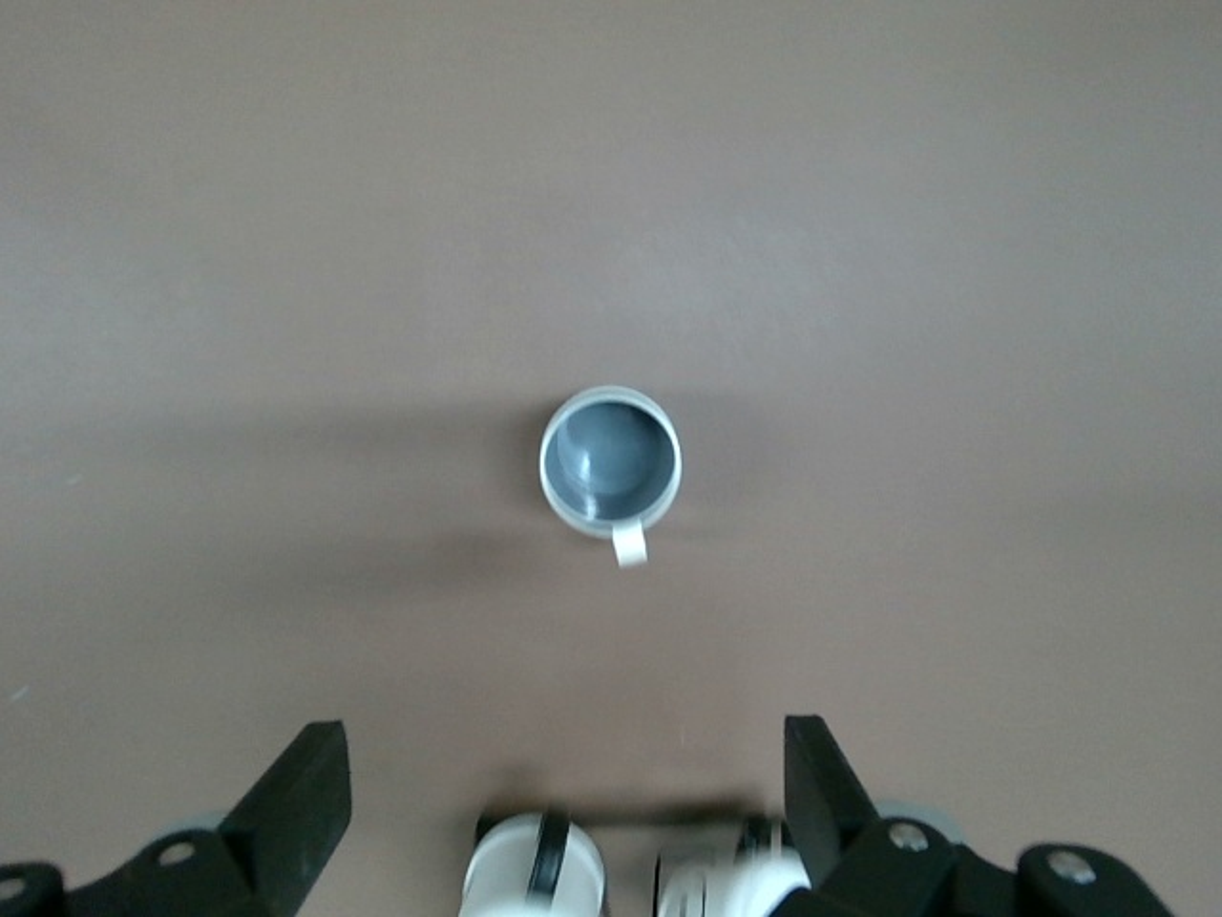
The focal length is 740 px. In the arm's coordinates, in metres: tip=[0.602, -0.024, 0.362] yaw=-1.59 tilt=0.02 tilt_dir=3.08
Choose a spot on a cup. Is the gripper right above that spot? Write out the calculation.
Cup: at (610, 461)
Spot straight below the gripper: (595, 480)
Error right in the image ≈ 0.010 m
Error up in the image ≈ 0.013 m
Image right, in the arm's axes = (cos(yaw), sin(yaw)) = (cos(-1.59), sin(-1.59)) = (-0.019, -1.000)
Image up, in the arm's axes = (-sin(yaw), cos(yaw)) = (1.000, -0.019)
Move = error right × image right + error up × image up = 0.010 × (-0.019, -1.000) + 0.013 × (1.000, -0.019) = (0.013, -0.010) m
Target = tip + move = (0.602, -0.024) + (0.013, -0.010) = (0.615, -0.034) m
Length of the move = √(0.013² + (-0.010)²) = 0.016 m
Lined up (within 0.02 m)? 0.016 < 0.02, so yes
